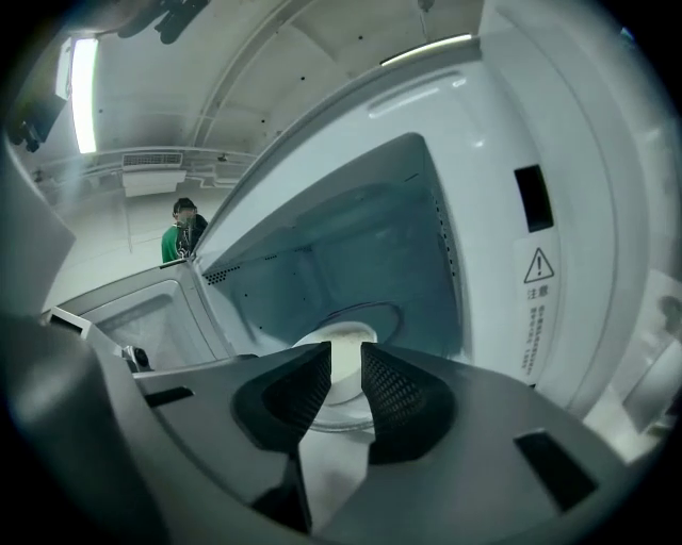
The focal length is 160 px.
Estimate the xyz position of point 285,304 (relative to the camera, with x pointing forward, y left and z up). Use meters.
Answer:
(0.321, 0.123, -0.080)

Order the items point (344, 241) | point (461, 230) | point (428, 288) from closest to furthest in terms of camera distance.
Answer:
point (461, 230), point (428, 288), point (344, 241)

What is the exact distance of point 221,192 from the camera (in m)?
2.460

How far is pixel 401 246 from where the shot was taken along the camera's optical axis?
303 millimetres

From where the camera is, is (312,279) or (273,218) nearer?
(273,218)

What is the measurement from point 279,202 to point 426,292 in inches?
11.62

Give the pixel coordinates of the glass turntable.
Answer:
[389, 312]

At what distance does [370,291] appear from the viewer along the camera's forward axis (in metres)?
0.355

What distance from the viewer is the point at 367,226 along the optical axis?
12.69 inches

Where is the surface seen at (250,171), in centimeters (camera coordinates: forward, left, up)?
(8.2, 5.7, 5.9)

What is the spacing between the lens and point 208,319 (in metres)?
0.183

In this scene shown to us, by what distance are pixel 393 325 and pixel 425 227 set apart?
0.180m

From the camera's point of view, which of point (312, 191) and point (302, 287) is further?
point (302, 287)

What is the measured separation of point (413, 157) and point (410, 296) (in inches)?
11.14

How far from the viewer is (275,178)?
0.077 m

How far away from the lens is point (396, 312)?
0.881 feet

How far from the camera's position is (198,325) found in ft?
0.559
